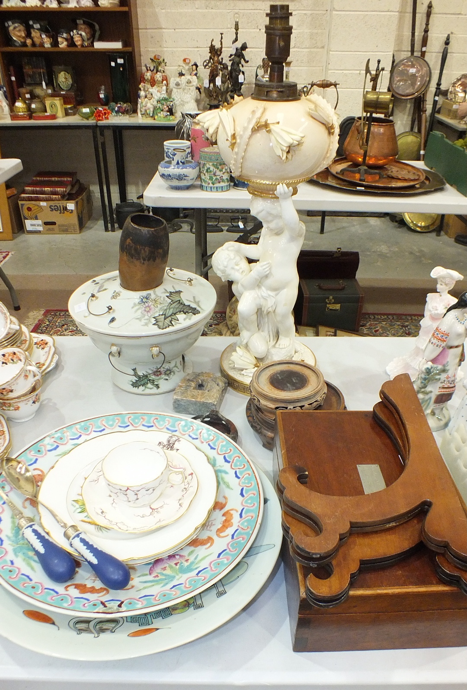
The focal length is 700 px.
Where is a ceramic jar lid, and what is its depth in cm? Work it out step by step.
Pixel: (143, 306)
Edge pixels: (69, 309), (214, 300)
Apparent span = √((214 − 69)² + (309 − 300)²) = 145 px
True span ≈ 25.3 cm
Distance = focal length × true span ÷ apparent span = 700 × 25.3 ÷ 145 = 122.1 cm
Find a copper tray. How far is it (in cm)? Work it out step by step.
Pixel: (406, 192)
Edge pixels: (308, 181), (443, 186)
Apparent span = √((443 − 308)² + (186 − 181)²) = 135 px
True span ≈ 43.2 cm
Distance = focal length × true span ÷ apparent span = 700 × 43.2 ÷ 135 = 224.0 cm
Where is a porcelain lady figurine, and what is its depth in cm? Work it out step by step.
Pixel: (427, 322)
Edge pixels: (392, 377), (452, 271)
Apparent span = √((452 − 392)² + (377 − 271)²) = 122 px
True span ≈ 20.9 cm
Distance = focal length × true span ÷ apparent span = 700 × 20.9 ÷ 122 = 119.9 cm
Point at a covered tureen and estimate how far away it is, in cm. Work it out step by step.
Pixel: (144, 326)
Edge pixels: (79, 326), (203, 325)
Apparent span = √((203 − 79)² + (326 − 325)²) = 124 px
True span ≈ 21.7 cm
Distance = focal length × true span ÷ apparent span = 700 × 21.7 ÷ 124 = 122.5 cm
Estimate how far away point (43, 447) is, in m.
1.078
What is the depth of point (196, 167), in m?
2.243
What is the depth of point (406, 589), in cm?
85.2
